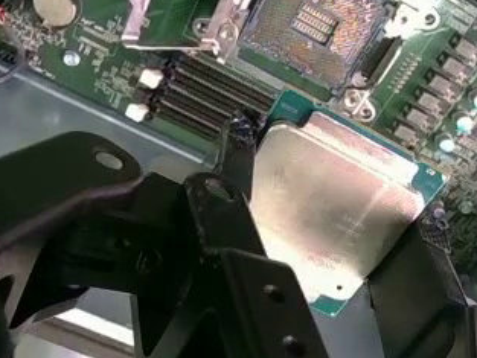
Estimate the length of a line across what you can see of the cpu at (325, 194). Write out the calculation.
Physical size ≈ 4.1 cm
Endpoints: (262, 140), (389, 249)
Size in pixels = √((389 - 262)² + (249 - 140)²) = 167 px
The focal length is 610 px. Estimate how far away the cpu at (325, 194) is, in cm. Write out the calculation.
Distance from the camera = focal length × physical size / size in pixels = 610 × 4.1 / 167 = 15.0 cm
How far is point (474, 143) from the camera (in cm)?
32.5
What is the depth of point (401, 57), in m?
0.298
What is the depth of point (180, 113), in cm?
31.8
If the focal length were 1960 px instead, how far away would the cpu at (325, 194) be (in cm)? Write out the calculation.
Distance from the camera = focal length × physical size / size in pixels = 1960 × 4.1 / 167 = 48.1 cm
